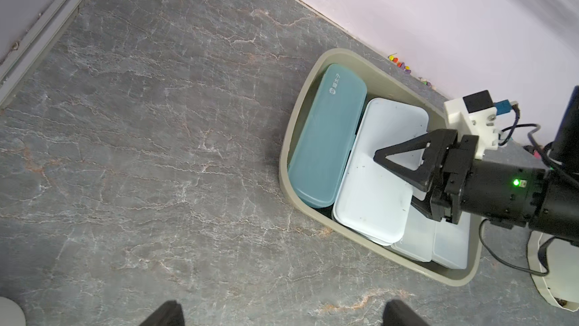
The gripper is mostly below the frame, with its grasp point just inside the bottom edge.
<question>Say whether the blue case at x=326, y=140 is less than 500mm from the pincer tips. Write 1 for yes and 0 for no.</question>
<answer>1</answer>
